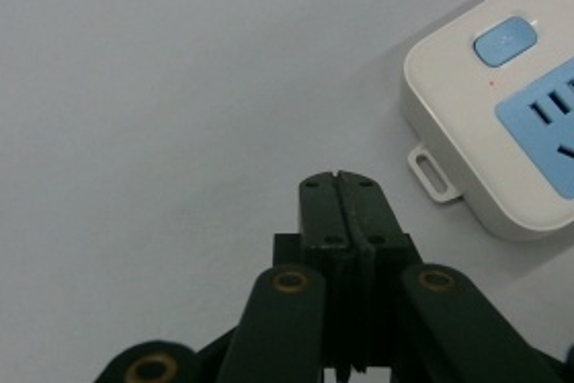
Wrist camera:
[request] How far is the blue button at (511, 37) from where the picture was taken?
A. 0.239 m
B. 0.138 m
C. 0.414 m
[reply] B.
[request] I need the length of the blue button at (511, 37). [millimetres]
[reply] 18 mm.
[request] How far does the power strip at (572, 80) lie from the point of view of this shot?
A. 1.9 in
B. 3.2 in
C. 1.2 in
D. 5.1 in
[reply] D.
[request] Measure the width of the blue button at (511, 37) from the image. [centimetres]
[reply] 1.1 cm.
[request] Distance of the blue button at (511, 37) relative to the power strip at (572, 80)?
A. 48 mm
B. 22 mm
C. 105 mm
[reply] B.
